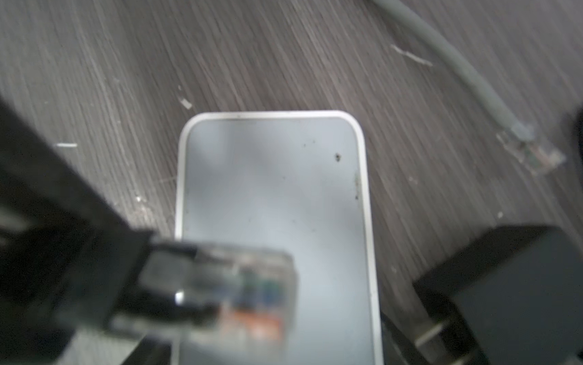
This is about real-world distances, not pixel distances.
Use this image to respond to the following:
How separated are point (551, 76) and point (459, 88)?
0.050m

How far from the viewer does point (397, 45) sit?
12.2 centimetres

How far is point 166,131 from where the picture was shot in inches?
4.26

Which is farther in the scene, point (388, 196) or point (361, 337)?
point (388, 196)

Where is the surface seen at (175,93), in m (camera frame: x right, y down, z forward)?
(-0.057, -0.040, 0.112)

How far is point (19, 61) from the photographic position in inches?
4.36

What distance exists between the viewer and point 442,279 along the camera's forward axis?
90 millimetres

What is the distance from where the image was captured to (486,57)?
4.86 inches

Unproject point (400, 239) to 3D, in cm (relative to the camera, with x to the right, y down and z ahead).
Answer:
(4.9, 2.5, 10.5)

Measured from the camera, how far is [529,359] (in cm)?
7.6

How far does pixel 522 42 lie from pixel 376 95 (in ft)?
0.280

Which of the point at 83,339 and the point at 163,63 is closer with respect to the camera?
the point at 83,339

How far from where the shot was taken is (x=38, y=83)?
0.359 ft

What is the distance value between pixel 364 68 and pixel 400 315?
0.110 metres

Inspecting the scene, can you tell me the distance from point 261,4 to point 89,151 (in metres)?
0.109

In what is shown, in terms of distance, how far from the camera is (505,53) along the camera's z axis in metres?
0.124

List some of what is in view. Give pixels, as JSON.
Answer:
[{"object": "plug", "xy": [242, 295]}]
